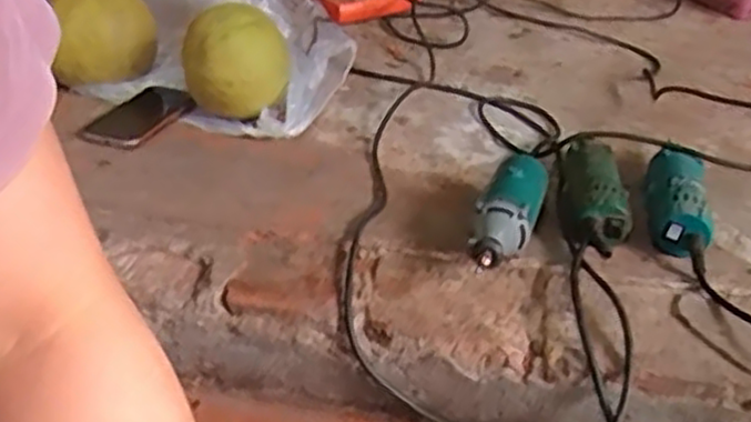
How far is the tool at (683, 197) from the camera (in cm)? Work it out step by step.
Opposite edges: (665, 148), (684, 257)
Physical span across the line of sight ~ 11.0 cm
Span in the image = sqrt((684 - 665)**2 + (257 - 148)**2) = 111 px
Focal length ~ 790 px
Depth = focal length * physical span / span in the image = 790 * 11.0 / 111 = 78.3 cm
